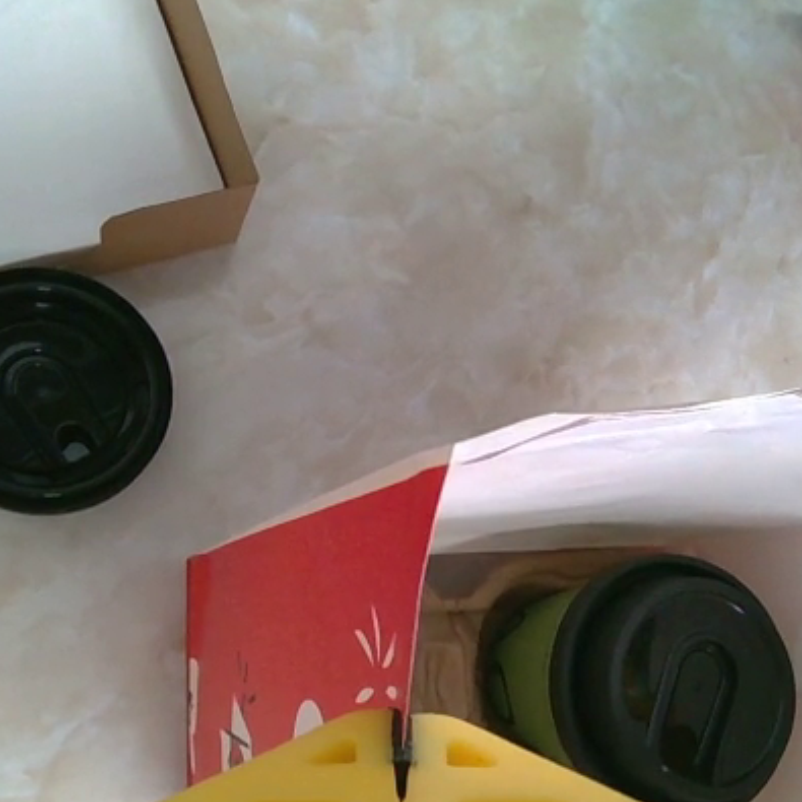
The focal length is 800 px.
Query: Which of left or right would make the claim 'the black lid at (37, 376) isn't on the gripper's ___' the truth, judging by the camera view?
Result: right
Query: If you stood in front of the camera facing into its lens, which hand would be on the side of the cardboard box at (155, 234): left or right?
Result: right
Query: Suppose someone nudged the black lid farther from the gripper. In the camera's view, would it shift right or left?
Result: left
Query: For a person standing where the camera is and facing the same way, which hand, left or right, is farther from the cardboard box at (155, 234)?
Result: right
